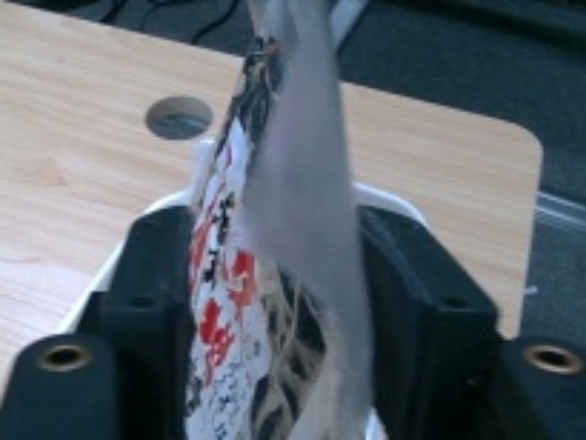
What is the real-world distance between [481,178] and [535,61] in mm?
1273

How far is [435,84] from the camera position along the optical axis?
4.890 feet

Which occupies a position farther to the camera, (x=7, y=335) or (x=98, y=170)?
(x=98, y=170)

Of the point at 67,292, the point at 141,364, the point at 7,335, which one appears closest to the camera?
the point at 141,364

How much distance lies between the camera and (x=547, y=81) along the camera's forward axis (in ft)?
5.000

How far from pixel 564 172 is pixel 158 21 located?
1.010 m

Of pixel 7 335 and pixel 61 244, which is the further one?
pixel 61 244

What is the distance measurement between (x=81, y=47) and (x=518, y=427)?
50.1 centimetres

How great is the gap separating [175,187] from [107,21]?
4.304 ft

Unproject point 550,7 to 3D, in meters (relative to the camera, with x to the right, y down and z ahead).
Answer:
(0.664, -0.556, 1.729)

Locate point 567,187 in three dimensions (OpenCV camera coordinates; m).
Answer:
(0.538, -0.064, 1.310)

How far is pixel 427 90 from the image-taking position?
1.473 m

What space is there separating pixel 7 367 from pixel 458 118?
350 mm

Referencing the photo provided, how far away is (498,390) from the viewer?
0.239 feet

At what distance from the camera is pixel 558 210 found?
1.264 metres

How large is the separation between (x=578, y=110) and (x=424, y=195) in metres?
1.199

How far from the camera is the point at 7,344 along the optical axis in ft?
1.063

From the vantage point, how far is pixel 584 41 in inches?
64.53

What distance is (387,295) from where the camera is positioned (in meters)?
0.089

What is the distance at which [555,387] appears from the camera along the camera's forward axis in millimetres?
69

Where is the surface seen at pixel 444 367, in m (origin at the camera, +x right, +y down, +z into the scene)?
(0.018, 0.018, 0.079)

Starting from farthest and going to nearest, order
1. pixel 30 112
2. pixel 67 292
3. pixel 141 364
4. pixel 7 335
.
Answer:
pixel 30 112
pixel 67 292
pixel 7 335
pixel 141 364
